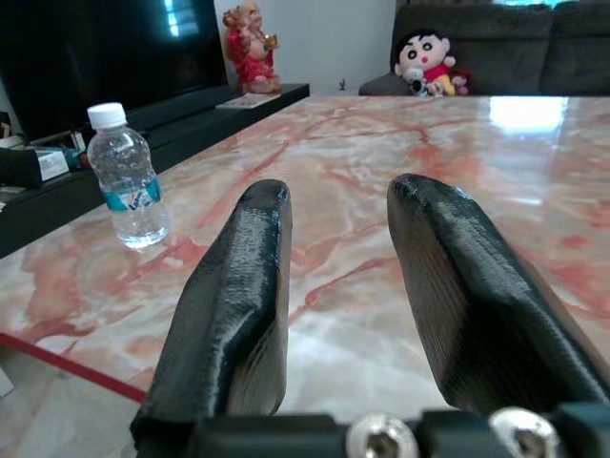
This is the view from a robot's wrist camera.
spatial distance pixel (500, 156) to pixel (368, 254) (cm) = 30.5
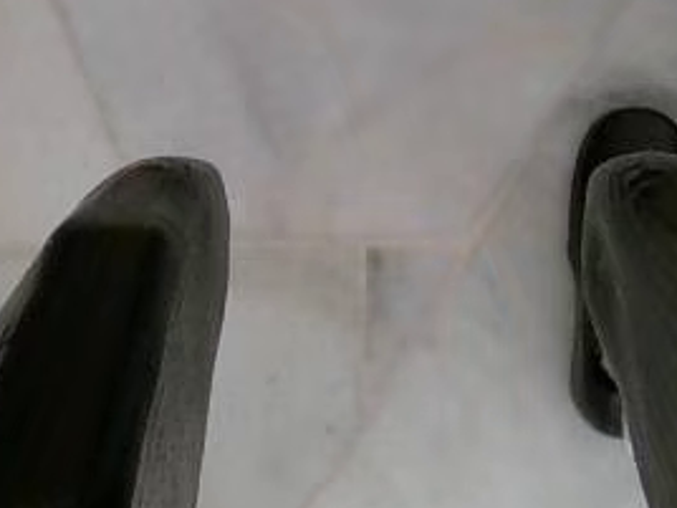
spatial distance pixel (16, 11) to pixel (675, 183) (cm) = 67.3
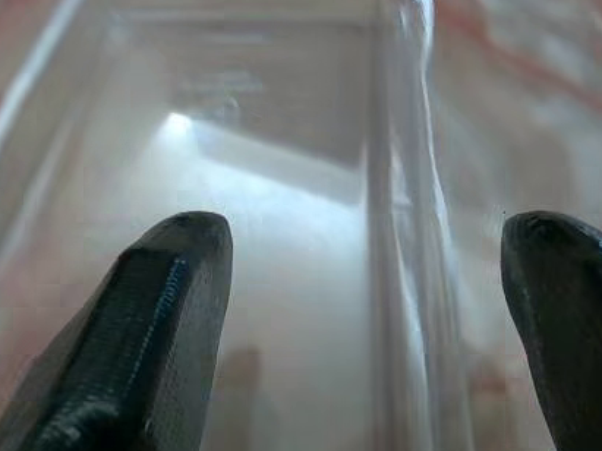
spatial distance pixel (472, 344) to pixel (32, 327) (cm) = 9.2
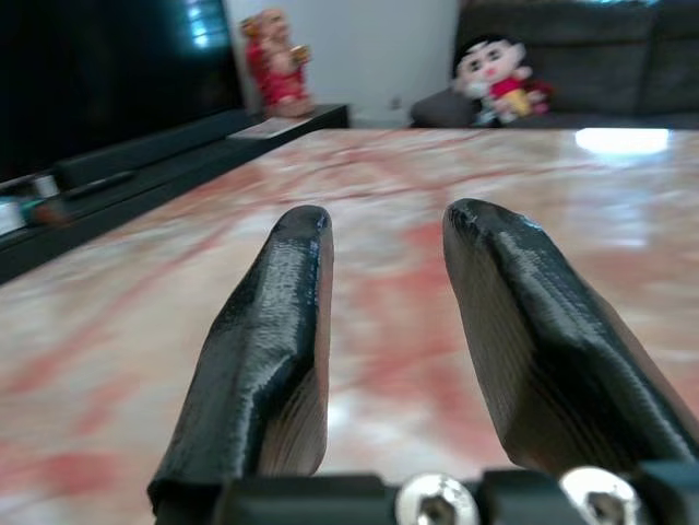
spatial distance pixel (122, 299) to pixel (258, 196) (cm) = 24.0
